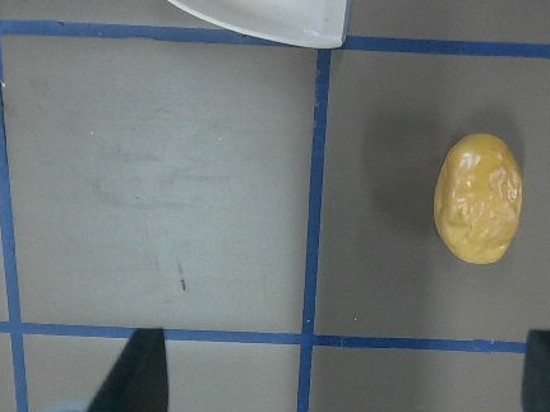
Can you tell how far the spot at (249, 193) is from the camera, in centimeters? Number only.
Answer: 45
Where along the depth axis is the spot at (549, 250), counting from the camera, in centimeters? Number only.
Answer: 45
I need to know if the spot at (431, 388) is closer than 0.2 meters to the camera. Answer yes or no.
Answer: No
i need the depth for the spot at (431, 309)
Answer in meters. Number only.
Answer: 0.46
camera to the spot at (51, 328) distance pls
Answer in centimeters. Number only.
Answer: 47
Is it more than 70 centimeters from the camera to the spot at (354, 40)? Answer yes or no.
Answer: No
